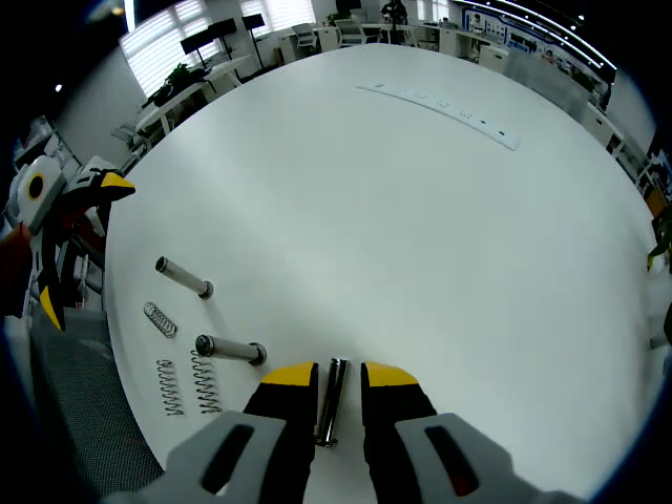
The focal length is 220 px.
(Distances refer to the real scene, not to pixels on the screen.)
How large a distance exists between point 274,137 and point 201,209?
0.14 metres

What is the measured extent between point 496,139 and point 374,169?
0.663 feet

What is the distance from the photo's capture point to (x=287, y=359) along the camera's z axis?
0.14 metres

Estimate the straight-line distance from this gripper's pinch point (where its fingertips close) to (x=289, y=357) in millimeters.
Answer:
43

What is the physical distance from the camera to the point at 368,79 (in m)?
0.35

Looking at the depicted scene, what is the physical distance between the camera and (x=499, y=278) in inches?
5.62

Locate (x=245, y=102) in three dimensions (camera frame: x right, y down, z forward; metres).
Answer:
(-0.222, -0.371, 0.389)

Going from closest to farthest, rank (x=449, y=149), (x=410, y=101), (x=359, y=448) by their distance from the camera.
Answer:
(x=359, y=448), (x=449, y=149), (x=410, y=101)

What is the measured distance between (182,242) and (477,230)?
0.30 m

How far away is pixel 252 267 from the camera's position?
179 millimetres

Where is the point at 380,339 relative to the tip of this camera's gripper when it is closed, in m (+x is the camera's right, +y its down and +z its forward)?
(0.023, -0.009, 0.014)

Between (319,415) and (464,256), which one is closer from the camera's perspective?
(319,415)

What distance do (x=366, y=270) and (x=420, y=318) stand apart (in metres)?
0.05

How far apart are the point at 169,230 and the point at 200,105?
324.6 cm

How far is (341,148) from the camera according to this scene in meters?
0.23

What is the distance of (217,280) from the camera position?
178 mm

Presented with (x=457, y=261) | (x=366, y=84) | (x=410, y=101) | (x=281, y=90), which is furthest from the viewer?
(x=281, y=90)

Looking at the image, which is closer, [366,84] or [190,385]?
[190,385]

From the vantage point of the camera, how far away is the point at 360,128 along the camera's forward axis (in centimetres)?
25.0

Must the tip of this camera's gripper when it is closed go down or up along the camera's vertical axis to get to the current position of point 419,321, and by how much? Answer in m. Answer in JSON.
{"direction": "up", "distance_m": 0.020}

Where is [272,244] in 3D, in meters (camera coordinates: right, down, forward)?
(-0.058, -0.014, 0.186)

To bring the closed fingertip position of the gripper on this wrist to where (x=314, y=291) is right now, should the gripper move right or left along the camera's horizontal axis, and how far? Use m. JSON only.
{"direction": "left", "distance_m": 0.023}

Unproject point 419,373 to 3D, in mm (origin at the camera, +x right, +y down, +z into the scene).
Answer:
(52, 74, 125)

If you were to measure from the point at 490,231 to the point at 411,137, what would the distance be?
5.93 inches

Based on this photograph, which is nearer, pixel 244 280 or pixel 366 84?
pixel 244 280

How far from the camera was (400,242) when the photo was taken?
16.9cm

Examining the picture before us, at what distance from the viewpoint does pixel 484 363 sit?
11.8cm
